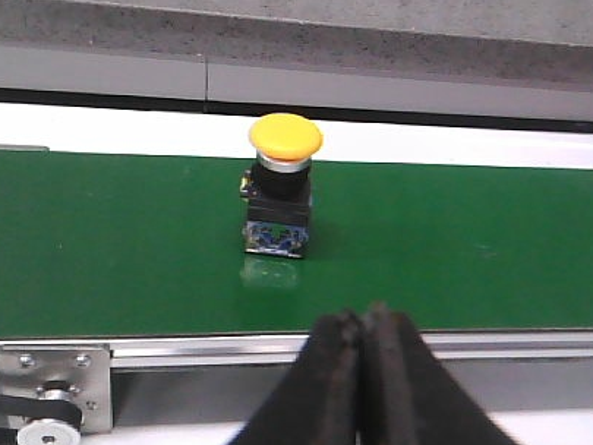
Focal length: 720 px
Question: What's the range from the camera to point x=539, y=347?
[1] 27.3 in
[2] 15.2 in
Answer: [2]

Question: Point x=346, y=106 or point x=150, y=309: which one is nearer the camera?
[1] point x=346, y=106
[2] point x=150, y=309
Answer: [2]

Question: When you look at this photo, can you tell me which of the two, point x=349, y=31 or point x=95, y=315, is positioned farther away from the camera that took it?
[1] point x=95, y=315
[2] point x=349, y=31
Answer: [2]

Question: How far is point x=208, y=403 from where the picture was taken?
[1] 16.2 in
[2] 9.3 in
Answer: [1]

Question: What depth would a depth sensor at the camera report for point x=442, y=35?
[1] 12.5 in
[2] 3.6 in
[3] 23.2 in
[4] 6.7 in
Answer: [3]

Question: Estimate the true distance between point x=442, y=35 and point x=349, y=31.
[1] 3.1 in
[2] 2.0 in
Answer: [1]

